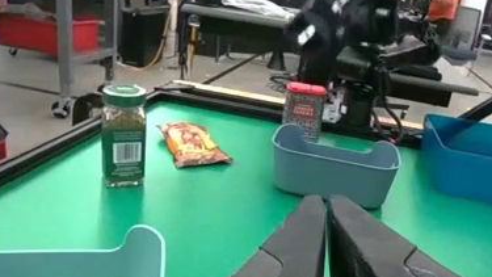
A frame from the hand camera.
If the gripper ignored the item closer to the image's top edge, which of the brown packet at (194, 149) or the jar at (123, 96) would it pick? the brown packet
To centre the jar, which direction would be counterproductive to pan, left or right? right
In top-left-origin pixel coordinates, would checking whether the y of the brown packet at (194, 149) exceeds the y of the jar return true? yes
